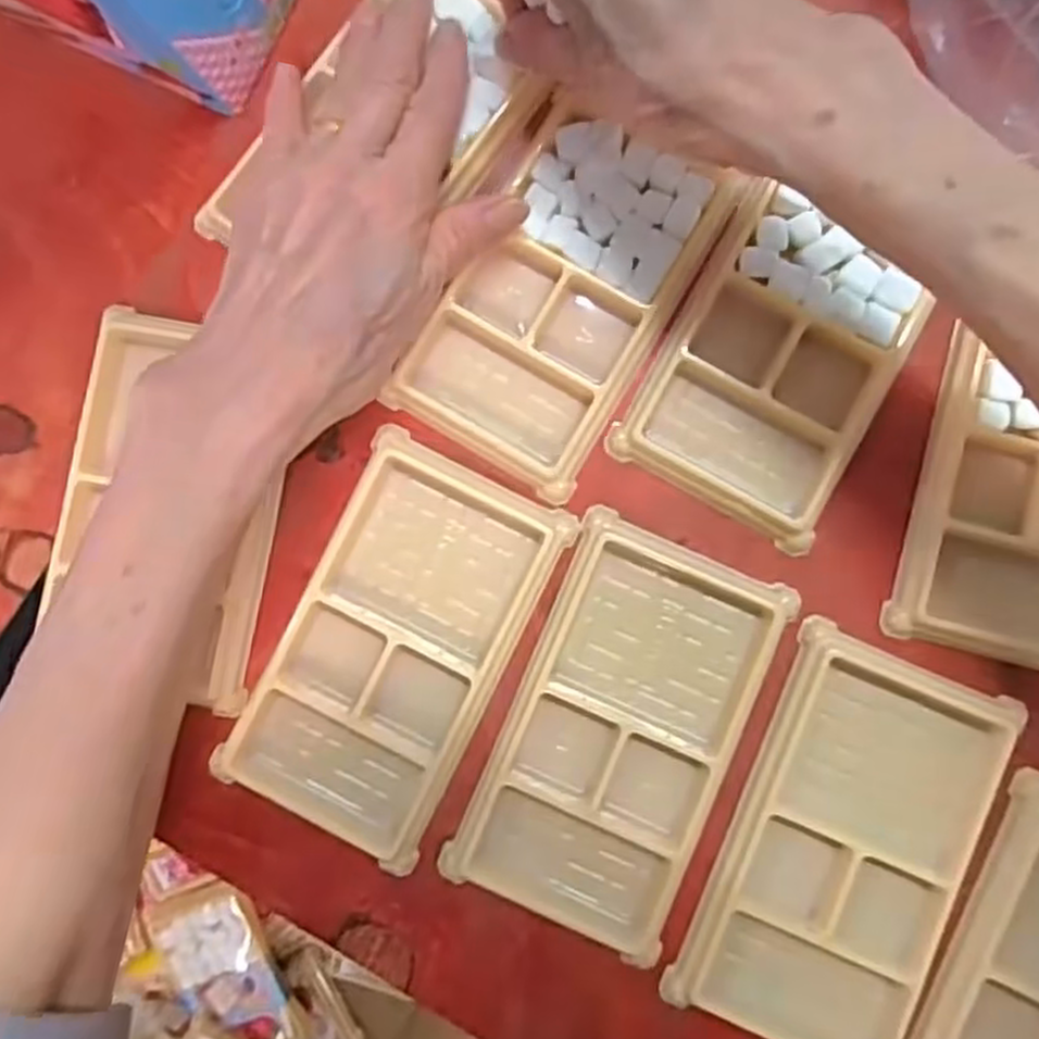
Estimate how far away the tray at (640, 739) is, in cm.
29.2
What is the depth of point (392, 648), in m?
0.292
